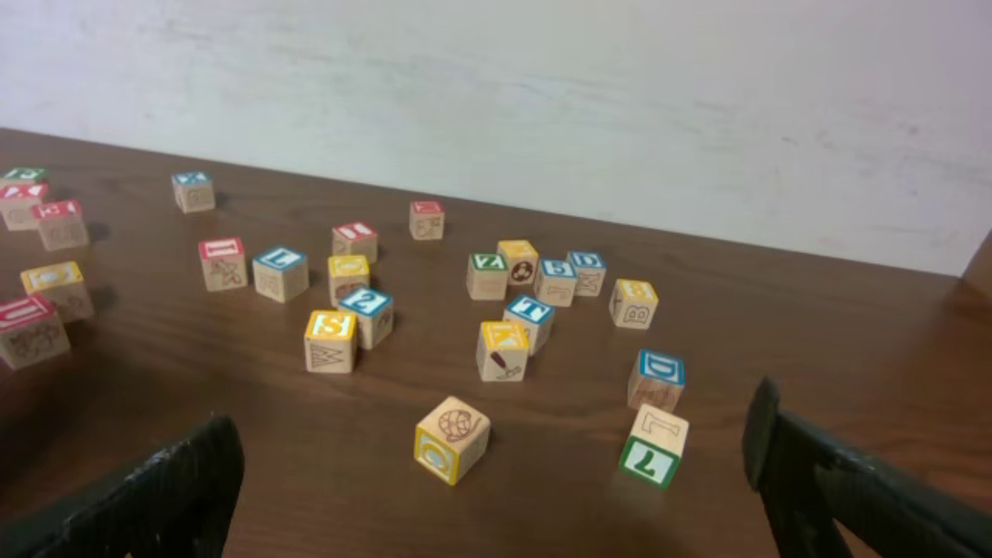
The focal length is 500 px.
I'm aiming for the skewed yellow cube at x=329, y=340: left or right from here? Left for the skewed yellow cube at x=329, y=340.
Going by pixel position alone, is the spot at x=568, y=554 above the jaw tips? No.
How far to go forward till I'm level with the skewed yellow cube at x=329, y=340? Estimated 204 millimeters.
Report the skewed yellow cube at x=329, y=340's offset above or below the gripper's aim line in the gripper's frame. It's 100 millimeters down in the gripper's frame.
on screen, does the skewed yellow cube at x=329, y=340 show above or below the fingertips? In the image, the skewed yellow cube at x=329, y=340 is above the fingertips.
